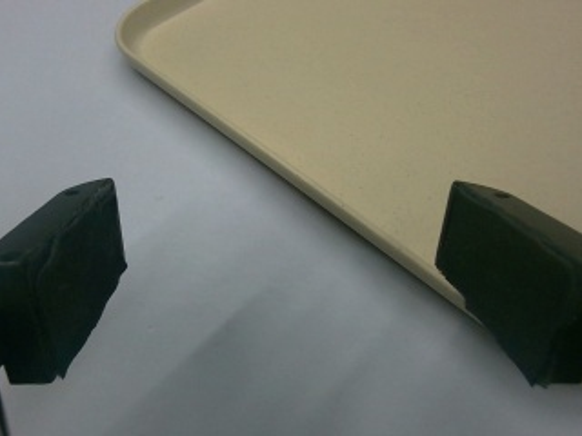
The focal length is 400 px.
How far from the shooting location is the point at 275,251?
14.9cm

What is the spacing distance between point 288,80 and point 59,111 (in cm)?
11.3

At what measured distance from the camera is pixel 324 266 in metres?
0.15

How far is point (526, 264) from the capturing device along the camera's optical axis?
77mm

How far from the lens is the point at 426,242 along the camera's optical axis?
0.15 metres

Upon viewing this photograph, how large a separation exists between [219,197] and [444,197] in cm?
8.9

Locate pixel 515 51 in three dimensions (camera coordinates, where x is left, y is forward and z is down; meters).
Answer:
(-0.108, 0.201, -0.081)

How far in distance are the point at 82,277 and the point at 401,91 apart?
0.523 ft

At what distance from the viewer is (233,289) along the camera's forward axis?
140 mm

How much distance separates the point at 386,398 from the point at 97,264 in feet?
0.31

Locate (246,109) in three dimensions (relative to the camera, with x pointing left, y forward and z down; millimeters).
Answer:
(21, 179, -49)

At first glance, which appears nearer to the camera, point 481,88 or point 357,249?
point 357,249

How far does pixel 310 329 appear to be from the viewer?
13.4 centimetres

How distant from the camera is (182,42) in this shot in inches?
8.02

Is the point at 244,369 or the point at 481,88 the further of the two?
the point at 481,88

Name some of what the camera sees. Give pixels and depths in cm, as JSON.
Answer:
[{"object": "large beige tray", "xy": [251, 144], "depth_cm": 16.3}]

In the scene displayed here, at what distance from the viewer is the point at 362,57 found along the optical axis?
0.20 metres

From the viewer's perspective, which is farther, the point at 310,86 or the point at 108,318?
the point at 310,86
